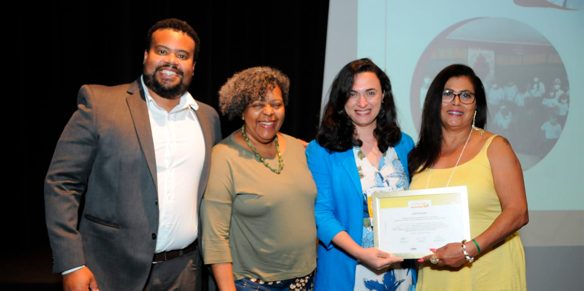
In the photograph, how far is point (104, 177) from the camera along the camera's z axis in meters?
1.89

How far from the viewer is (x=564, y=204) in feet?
11.8

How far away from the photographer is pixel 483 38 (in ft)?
11.6

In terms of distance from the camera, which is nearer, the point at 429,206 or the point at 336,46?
the point at 429,206

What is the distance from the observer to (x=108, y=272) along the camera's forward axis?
6.27 feet

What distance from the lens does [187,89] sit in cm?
220

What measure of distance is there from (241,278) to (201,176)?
0.52m

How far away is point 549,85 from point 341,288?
274 cm

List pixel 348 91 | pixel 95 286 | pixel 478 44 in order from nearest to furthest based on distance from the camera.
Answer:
pixel 95 286 < pixel 348 91 < pixel 478 44

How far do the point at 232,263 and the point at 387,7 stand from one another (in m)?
2.57

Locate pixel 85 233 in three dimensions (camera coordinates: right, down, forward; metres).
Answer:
(-0.96, 0.41, 1.93)

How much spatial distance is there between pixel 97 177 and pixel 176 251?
51 centimetres

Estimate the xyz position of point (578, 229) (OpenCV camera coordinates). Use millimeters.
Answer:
(2502, 734, 3631)

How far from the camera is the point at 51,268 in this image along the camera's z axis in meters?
3.30

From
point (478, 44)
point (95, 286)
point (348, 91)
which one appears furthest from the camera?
point (478, 44)

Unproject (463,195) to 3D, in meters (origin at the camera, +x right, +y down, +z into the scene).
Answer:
(0.77, 0.22, 1.85)

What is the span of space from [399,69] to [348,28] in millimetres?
567

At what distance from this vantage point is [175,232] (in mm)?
1982

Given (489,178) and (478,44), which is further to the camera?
(478,44)

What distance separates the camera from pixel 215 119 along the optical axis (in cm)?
233

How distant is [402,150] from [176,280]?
4.39 ft

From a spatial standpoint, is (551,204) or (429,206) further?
(551,204)

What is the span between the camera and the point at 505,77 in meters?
3.53
